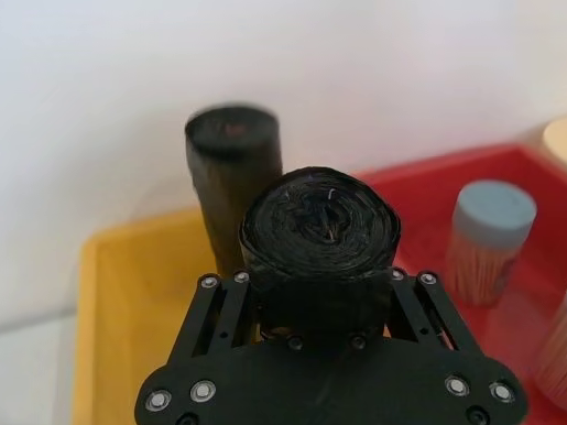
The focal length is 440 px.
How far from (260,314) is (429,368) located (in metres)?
0.057

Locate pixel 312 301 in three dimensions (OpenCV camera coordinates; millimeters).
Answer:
(8, 25, 123)

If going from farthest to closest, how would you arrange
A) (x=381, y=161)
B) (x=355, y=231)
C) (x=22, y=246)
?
(x=381, y=161)
(x=22, y=246)
(x=355, y=231)

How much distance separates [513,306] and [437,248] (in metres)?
0.078

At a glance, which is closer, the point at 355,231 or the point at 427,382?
the point at 427,382

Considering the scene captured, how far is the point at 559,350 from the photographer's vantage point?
24.0 centimetres

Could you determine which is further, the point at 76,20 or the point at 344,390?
the point at 76,20

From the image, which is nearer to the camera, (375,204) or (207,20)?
(375,204)

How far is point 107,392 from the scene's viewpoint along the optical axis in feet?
0.731

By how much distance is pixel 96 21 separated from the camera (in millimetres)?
223

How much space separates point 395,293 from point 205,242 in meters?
0.199

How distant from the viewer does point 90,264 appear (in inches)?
11.07

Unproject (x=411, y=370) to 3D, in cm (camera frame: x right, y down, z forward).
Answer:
(3.2, 4.0, 10.7)

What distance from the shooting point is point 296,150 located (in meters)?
0.313

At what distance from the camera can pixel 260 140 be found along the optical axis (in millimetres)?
211

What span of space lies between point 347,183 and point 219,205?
0.319 ft

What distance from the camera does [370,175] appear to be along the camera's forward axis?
352mm

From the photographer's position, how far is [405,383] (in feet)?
0.342

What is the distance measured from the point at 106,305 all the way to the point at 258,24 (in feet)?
0.635

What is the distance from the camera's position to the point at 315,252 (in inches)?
4.96

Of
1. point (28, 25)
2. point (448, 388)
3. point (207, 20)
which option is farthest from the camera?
point (207, 20)

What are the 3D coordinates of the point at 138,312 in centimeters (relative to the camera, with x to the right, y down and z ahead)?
(-10.7, 7.3, 32.5)

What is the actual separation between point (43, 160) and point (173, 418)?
211mm
